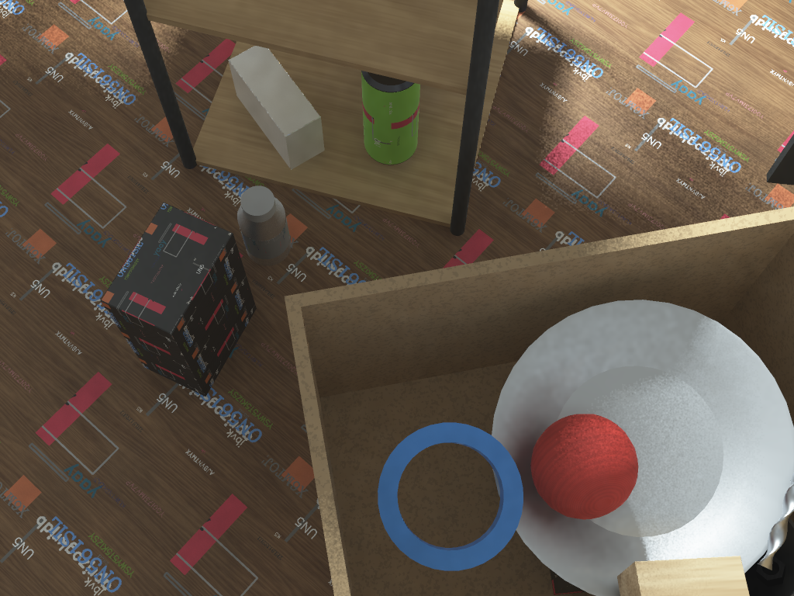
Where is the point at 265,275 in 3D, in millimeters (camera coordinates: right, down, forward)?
(-125, -21, 986)

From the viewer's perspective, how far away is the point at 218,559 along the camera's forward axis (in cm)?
88.4

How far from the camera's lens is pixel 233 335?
3.080ft

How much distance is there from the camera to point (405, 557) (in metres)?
0.882

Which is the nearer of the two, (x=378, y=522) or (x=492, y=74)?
(x=378, y=522)

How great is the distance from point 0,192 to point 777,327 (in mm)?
734

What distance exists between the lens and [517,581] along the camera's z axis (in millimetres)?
875

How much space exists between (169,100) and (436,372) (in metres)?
0.340

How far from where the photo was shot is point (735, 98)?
1.067m

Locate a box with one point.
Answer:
(182, 298)

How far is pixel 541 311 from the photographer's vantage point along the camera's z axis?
0.843 meters

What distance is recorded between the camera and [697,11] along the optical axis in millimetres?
1110

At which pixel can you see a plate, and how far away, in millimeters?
(676, 427), 789 millimeters

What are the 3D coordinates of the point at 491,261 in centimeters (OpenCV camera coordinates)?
(6.9, -2.6, 75.1)

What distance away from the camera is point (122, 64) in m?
1.078

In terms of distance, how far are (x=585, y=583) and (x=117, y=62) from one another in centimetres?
70.4

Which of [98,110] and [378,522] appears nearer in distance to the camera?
[378,522]

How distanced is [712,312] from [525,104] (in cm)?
29.2

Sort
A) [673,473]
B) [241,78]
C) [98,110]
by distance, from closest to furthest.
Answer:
[673,473] → [241,78] → [98,110]
